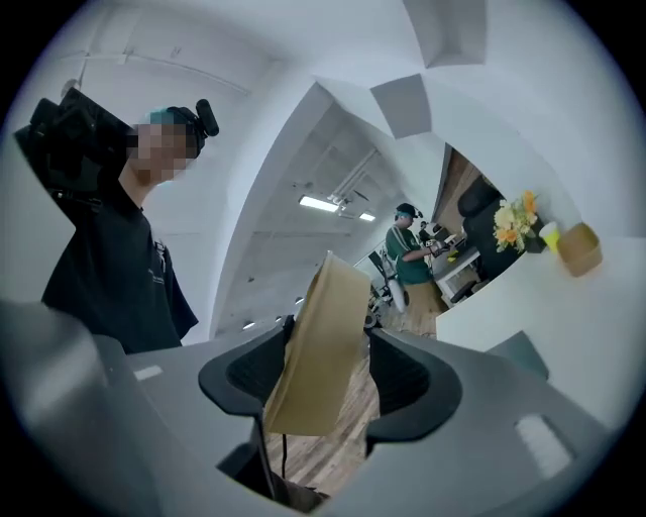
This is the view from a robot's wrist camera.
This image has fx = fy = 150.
**Question:** How far apart, point to point, are pixel (399,324) and pixel (223,244)? I need it in m.
**Answer:** 3.30

**Question:** the depth at pixel (283,124)? I need it in m.
**Answer:** 0.81

**Question:** Work out how far pixel (350,163) is from the camera's viewpoint. I need it in m.
**Answer:** 2.91

**Question:** What's the z-distance of pixel (318,204) from the camera? I need it in m.
**Answer:** 2.98

